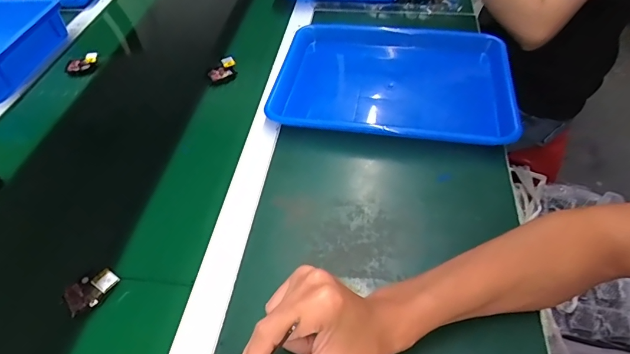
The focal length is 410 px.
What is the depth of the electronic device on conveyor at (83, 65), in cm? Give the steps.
Endpoints: (65, 71), (98, 56)
Actual size ≈ 6.3 cm
Apparent size = √((98 - 65)² + (71 - 56)²) = 36 px
Distance = focal length × actual size / apparent size = 410 × 6.3 / 36 = 71.8 cm
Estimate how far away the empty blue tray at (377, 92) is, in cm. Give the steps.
Endpoints: (267, 100), (522, 126)
Actual size ≈ 38.9 cm
Apparent size = √((522 - 267)² + (126 - 100)²) = 256 px
Distance = focal length × actual size / apparent size = 410 × 38.9 / 256 = 62.3 cm
